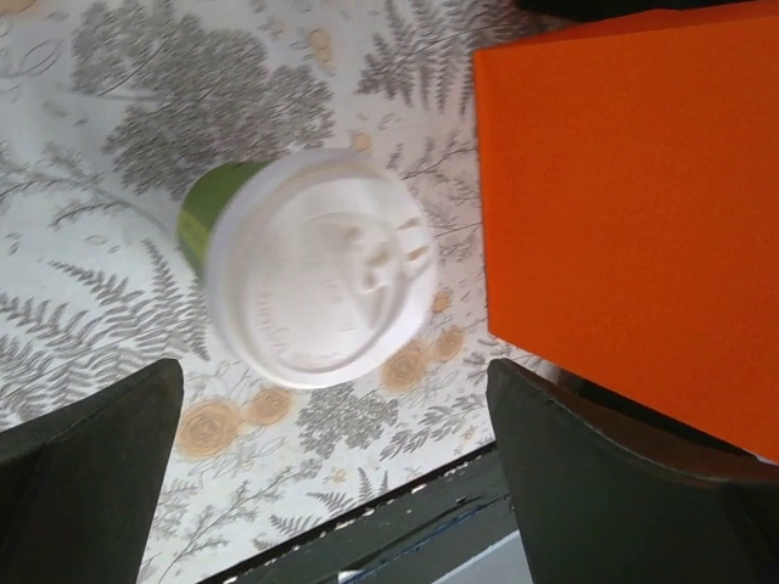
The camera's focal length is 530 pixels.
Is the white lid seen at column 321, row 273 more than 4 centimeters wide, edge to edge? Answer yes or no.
Yes.

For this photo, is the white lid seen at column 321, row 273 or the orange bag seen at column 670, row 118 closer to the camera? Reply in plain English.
I'd say the white lid.

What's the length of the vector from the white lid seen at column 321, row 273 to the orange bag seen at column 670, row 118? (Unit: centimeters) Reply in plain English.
Roughly 18.6 centimeters.

